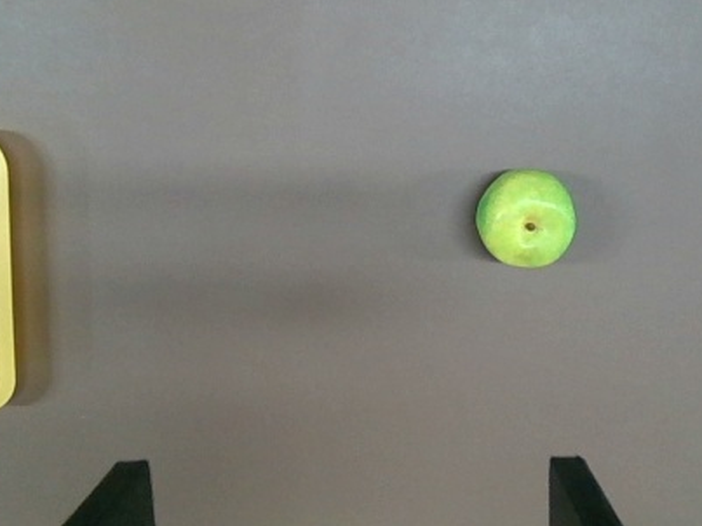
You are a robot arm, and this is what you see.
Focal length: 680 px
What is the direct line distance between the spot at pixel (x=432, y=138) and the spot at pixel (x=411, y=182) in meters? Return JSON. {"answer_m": 0.042}
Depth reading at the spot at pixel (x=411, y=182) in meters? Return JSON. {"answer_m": 0.590}
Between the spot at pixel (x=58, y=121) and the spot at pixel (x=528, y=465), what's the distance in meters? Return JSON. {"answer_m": 0.537}
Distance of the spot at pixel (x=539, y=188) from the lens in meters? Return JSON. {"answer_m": 0.525}
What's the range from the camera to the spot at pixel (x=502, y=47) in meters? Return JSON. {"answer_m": 0.554}
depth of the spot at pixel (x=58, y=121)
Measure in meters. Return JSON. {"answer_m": 0.611}
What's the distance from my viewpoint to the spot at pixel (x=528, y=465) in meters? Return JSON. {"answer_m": 0.642}
